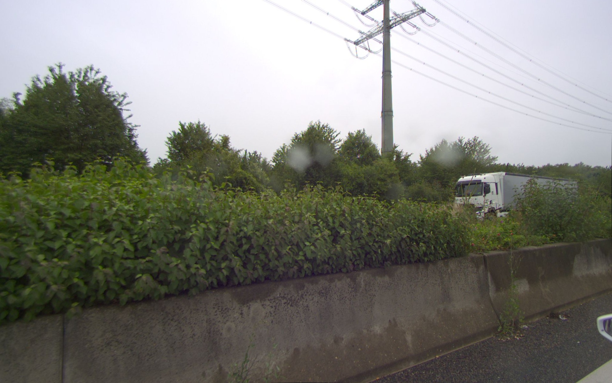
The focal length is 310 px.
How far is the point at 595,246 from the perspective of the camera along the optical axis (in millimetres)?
5526

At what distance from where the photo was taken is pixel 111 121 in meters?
24.3

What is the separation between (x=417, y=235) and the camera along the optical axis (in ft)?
10.7

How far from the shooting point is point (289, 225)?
2593 millimetres

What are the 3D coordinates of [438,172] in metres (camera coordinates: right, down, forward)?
(18.60, -2.98, 44.83)

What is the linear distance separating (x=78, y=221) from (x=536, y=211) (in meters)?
6.67

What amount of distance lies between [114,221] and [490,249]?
13.4 ft

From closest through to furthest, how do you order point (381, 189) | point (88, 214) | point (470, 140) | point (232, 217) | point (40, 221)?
point (40, 221)
point (88, 214)
point (232, 217)
point (381, 189)
point (470, 140)

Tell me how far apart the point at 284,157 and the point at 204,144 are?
335 inches

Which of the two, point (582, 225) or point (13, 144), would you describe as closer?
point (582, 225)

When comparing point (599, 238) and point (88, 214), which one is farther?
point (599, 238)

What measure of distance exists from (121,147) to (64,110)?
13.9 feet

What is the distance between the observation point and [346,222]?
3.03 metres

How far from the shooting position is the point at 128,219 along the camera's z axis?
7.02ft

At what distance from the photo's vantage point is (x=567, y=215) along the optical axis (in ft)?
17.5

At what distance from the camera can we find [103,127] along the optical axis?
2298 centimetres

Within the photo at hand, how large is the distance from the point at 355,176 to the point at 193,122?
53.4 feet

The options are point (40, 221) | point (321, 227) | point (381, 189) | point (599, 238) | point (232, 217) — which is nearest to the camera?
point (40, 221)

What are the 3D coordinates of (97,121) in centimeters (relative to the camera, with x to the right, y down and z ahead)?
(-1529, -506, 2276)

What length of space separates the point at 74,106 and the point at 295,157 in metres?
17.1

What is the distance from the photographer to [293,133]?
36747 millimetres

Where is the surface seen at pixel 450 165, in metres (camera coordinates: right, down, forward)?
(17.38, -3.33, 38.27)

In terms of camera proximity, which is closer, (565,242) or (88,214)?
(88,214)
